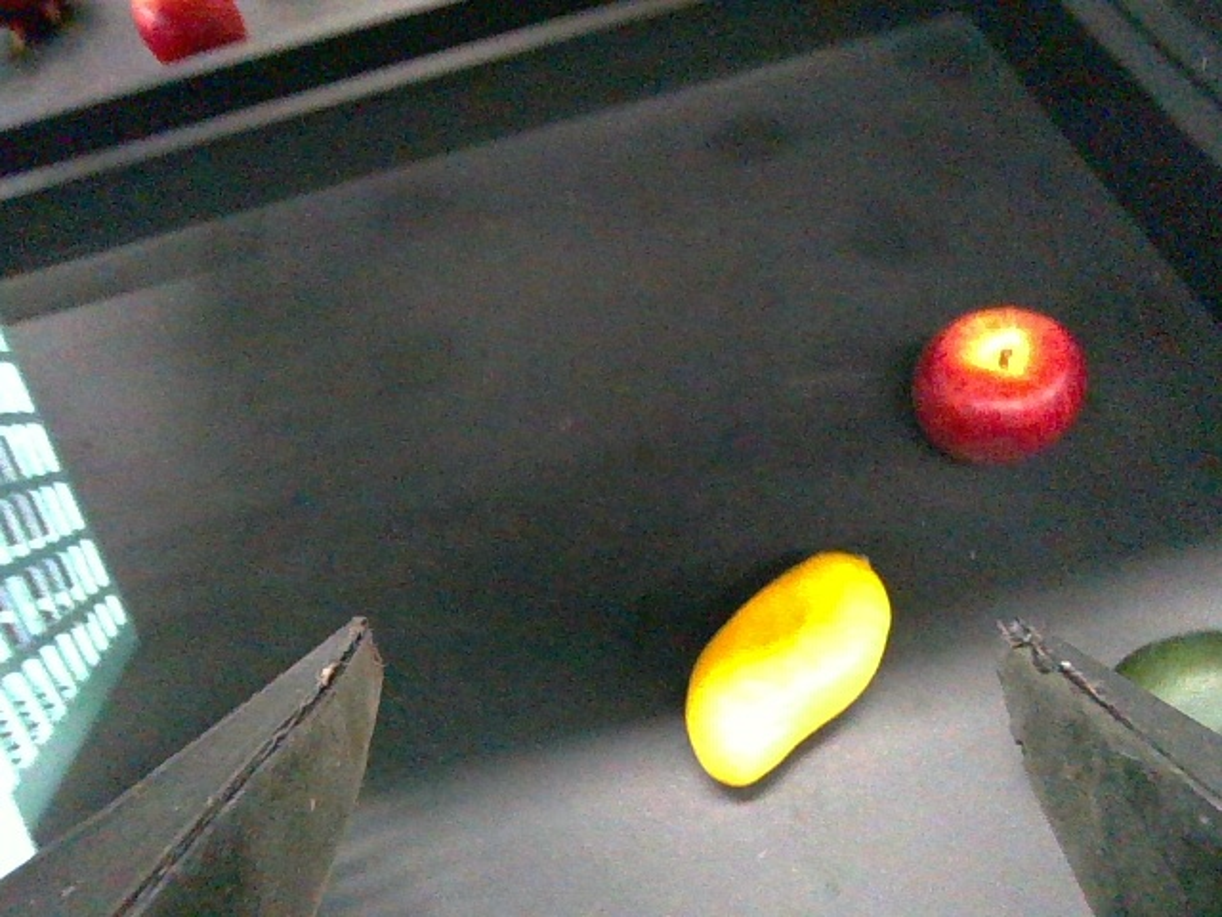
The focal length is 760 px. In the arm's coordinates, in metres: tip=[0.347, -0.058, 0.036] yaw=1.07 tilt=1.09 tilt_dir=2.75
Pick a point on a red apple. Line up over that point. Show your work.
Red apple: pixel (997, 381)
Going straight down, the gripper lands at: (754, 853)
Error right in the picture ≈ 0.140 m
Error up in the picture ≈ 0.206 m
Picture right, in the arm's axes = (cos(yaw), sin(yaw)) = (cos(1.07), sin(1.07)) = (0.480, 0.877)
Picture up, in the arm's axes = (-sin(yaw), cos(yaw)) = (-0.877, 0.480)
Move = error right * picture right + error up * picture up = 0.140 * (0.480, 0.877) + 0.206 * (-0.877, 0.480) = (-0.113, 0.222) m
New position = tip + move = (0.347, -0.058) + (-0.113, 0.222) = (0.234, 0.164) m
Length of the move = sqrt((-0.113)^2 + 0.222^2) = 0.249 m
Lined up before the move (within 0.02 m)? 0.249 >= 0.02, so no
